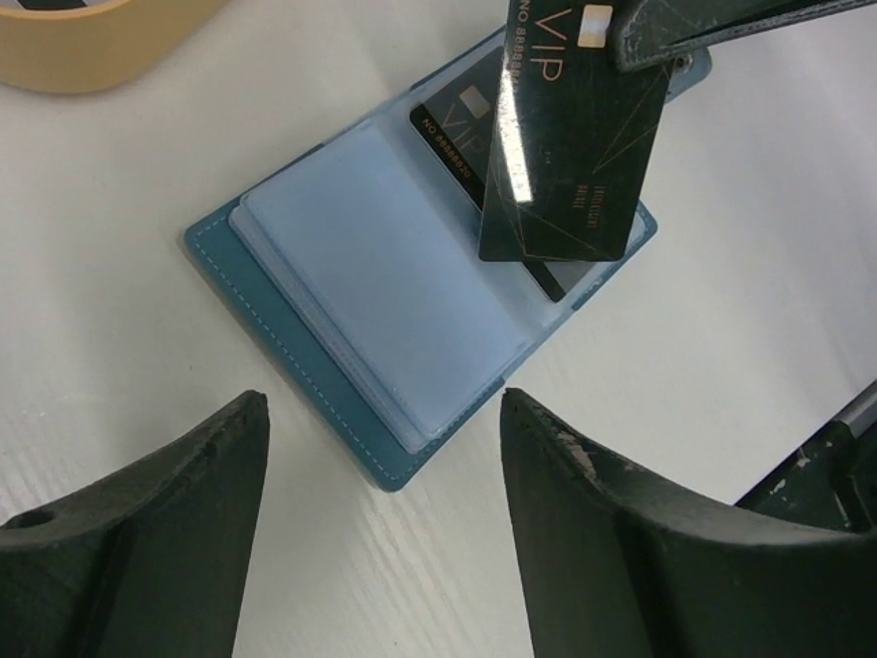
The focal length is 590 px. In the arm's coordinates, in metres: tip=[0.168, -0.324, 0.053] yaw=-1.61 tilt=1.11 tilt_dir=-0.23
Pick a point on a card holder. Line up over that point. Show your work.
Card holder: at (399, 325)
Where the gripper would land: (340, 413)
Gap right in the image: about 0.018 m
Gap up in the image: about 0.028 m
Image right, in the arm's axes = (cos(yaw), sin(yaw)) = (cos(-1.61), sin(-1.61)) = (-0.039, -0.999)
Image up, in the arm's axes = (-sin(yaw), cos(yaw)) = (0.999, -0.039)
Move = gap right * image right + gap up * image up = 0.018 * (-0.039, -0.999) + 0.028 * (0.999, -0.039) = (0.027, -0.019) m
Target = tip + move = (0.168, -0.324) + (0.027, -0.019) = (0.195, -0.343) m
Length of the move = sqrt(0.027^2 + (-0.019)^2) = 0.033 m
Lined up already (within 0.02 m)? 0.033 >= 0.02, so no
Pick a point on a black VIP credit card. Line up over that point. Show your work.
Black VIP credit card: at (576, 110)
Where the gripper would land: (340, 413)
Gap right in the image: about 0.062 m
Gap up in the image: about 0.090 m
Image right, in the arm's axes = (cos(yaw), sin(yaw)) = (cos(-1.61), sin(-1.61)) = (-0.039, -0.999)
Image up, in the arm's axes = (-sin(yaw), cos(yaw)) = (0.999, -0.039)
Move = gap right * image right + gap up * image up = 0.062 * (-0.039, -0.999) + 0.090 * (0.999, -0.039) = (0.087, -0.065) m
Target = tip + move = (0.168, -0.324) + (0.087, -0.065) = (0.255, -0.389) m
Length of the move = sqrt(0.087^2 + (-0.065)^2) = 0.109 m
Lined up already (within 0.02 m)? 0.109 >= 0.02, so no
